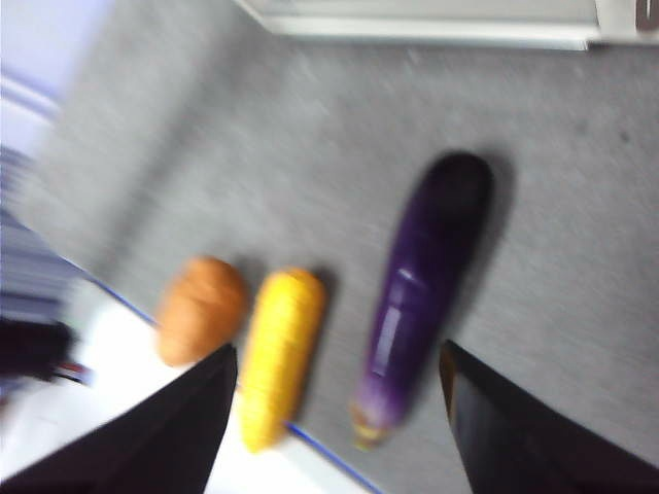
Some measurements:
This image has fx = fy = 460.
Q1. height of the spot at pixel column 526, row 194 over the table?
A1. 0.0 in.

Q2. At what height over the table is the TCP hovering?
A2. 7.4 in.

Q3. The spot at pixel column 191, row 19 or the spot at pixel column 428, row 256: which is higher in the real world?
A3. The spot at pixel column 428, row 256.

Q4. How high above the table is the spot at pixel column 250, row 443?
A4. 1.4 in.

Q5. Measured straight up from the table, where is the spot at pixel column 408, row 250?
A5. 1.4 in.

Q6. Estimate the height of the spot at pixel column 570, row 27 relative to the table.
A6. 1.4 in.

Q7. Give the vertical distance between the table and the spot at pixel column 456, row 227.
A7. 1.1 in.

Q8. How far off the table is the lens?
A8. 11.6 in.

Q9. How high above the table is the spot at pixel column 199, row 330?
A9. 1.8 in.

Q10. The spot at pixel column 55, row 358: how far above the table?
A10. 1.2 in.

